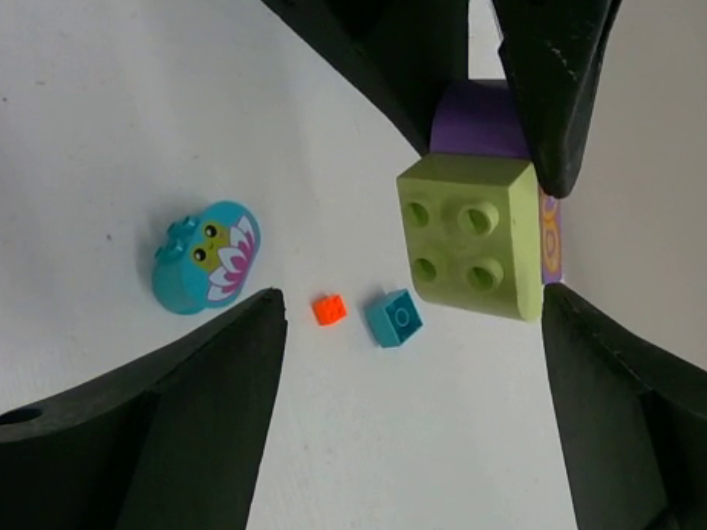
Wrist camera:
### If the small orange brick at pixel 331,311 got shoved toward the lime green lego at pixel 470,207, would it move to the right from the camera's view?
yes

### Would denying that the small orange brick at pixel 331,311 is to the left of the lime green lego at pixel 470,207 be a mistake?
yes

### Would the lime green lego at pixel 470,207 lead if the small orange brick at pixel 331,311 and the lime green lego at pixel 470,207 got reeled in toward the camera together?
yes

